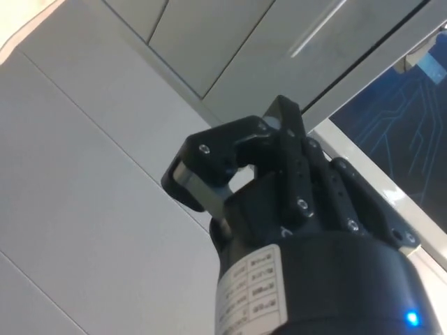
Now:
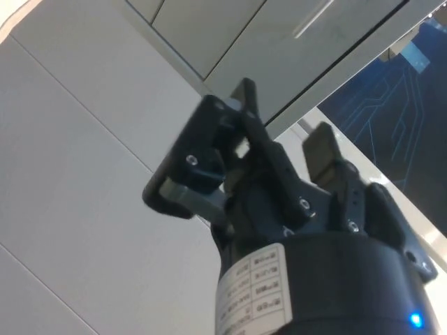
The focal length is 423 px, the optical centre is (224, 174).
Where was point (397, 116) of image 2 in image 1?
[414, 129]
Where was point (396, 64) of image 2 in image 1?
[412, 76]
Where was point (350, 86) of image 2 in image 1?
[366, 98]
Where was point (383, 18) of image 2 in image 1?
[386, 34]
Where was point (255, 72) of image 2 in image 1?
[253, 90]
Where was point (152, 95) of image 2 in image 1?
[161, 110]
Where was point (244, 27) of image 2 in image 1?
[240, 45]
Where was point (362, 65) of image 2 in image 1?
[364, 83]
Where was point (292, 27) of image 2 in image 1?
[290, 44]
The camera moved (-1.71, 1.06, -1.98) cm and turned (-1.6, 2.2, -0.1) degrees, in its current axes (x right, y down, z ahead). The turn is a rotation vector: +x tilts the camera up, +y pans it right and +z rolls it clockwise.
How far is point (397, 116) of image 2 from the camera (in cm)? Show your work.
Match in image 1: (414, 129)
Lens distortion: small
With the camera's turn undone = (414, 129) rotated by (1.6, -2.2, 0.1) degrees = (395, 118)
Disparity in x = 395 - 397 = -2 px, too small to triangulate
Estimated depth: about 256.6 cm
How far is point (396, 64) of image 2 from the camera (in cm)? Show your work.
Match in image 1: (412, 76)
Lens distortion: small
With the camera's turn undone = (412, 76) rotated by (1.6, -2.2, 0.1) degrees = (394, 65)
Disparity in x = 394 - 396 = -2 px, too small to triangulate
Estimated depth: about 253.0 cm
